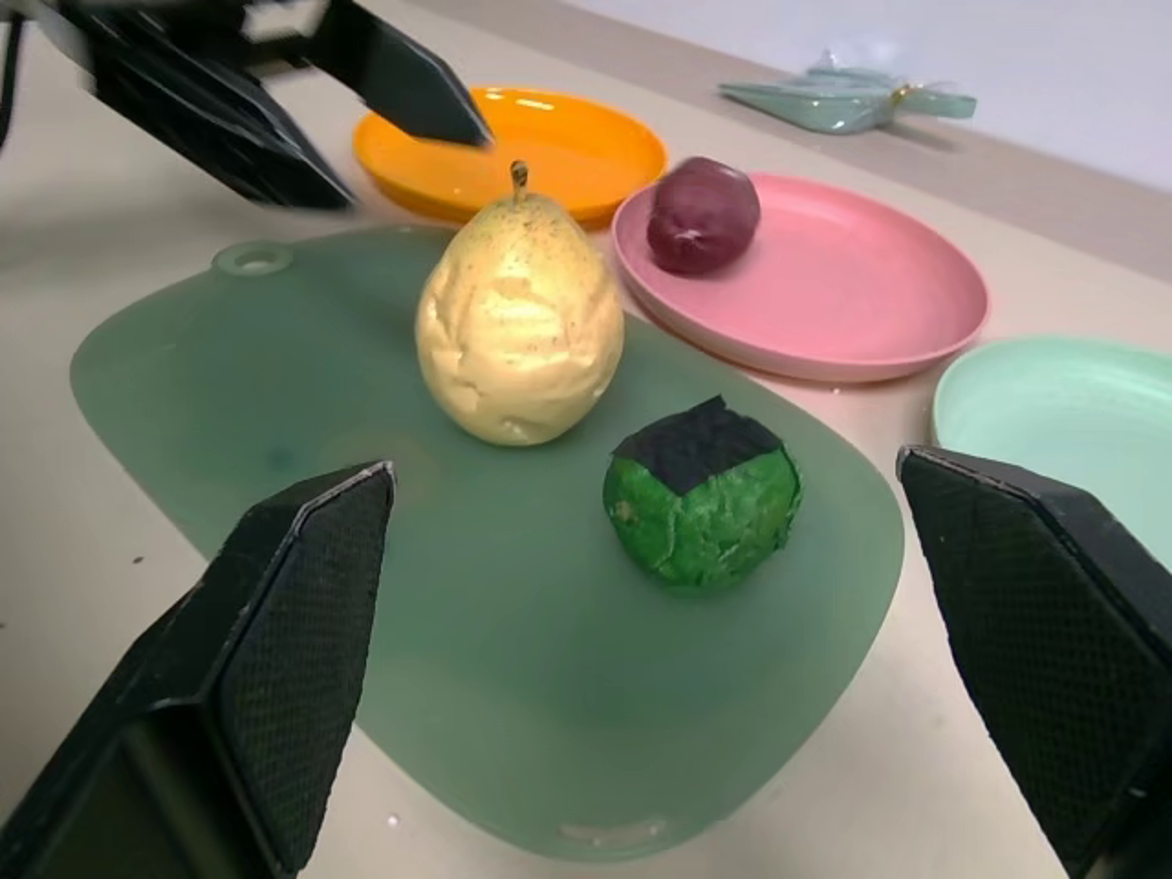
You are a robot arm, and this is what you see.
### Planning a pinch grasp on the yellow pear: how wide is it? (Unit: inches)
~3 in

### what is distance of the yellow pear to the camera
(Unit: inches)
~9 in

